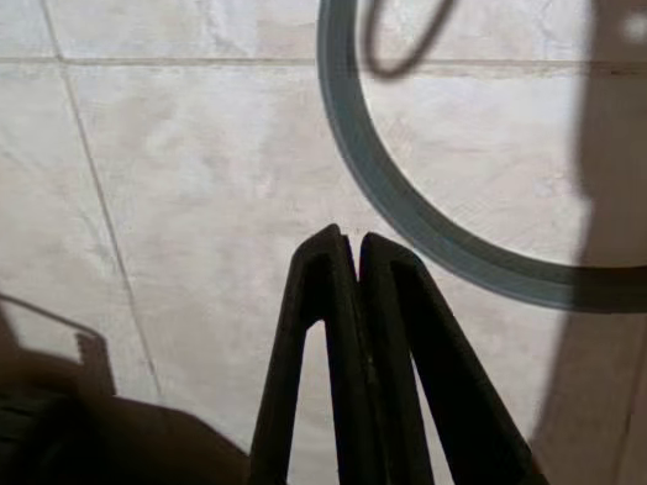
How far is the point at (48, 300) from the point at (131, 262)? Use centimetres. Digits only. 8.6
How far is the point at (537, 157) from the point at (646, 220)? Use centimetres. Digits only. 6.3
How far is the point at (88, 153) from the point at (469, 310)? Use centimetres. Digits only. 23.6
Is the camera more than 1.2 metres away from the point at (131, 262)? no
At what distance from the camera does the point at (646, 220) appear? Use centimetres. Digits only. 39.7
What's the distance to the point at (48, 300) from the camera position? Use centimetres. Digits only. 54.4
